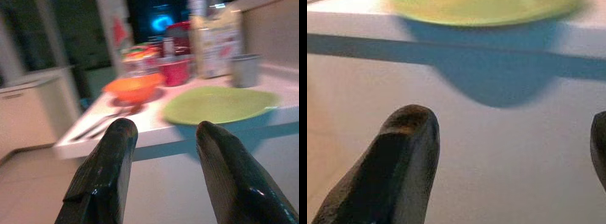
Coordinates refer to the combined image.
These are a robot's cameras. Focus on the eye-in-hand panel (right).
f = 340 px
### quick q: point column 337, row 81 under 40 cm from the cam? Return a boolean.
false

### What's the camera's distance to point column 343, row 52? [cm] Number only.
48.5

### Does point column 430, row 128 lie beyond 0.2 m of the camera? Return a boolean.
false

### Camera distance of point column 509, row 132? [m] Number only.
0.443

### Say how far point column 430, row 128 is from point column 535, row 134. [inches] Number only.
13.7

